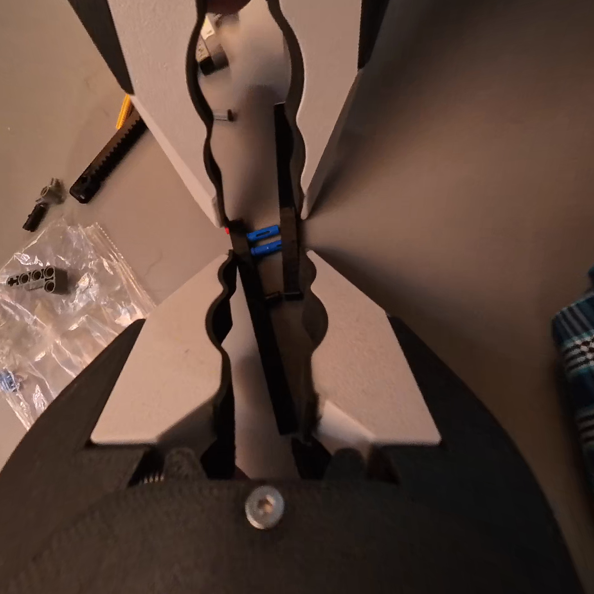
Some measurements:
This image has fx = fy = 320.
Less than 3cm between the lens and pixel (348, 479)? Answer yes or no. Answer: no
Less than 3cm between the lens and pixel (140, 410)? Answer yes or no. Answer: no
Less than 9.8cm between the lens and pixel (255, 147)? Answer yes or no. Answer: no
Less than 40cm between the lens and pixel (0, 209)? Answer yes or no. Answer: yes
Less than 30cm between the lens and pixel (396, 61)? Answer yes or no. Answer: yes
Less than 20cm between the lens and pixel (266, 195)? Answer yes or no. Answer: yes
